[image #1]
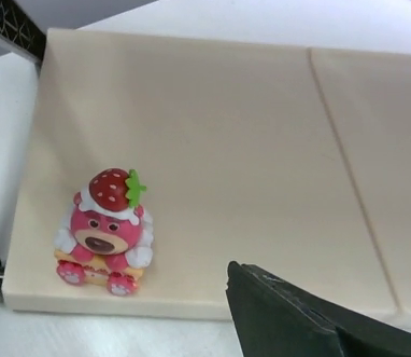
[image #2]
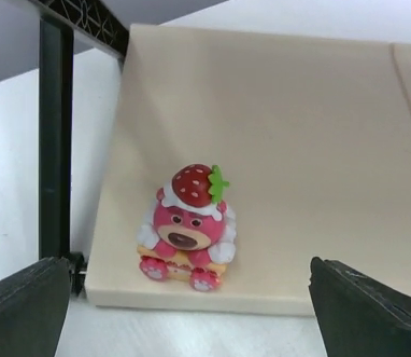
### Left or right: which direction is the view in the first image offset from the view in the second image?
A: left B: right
B

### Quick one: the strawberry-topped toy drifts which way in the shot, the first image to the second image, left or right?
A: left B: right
B

